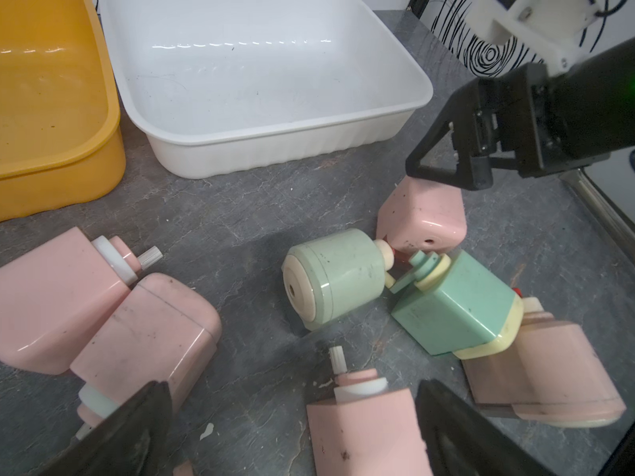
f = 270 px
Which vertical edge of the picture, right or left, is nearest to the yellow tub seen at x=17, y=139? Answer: left
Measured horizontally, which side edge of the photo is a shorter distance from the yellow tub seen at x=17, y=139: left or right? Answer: left
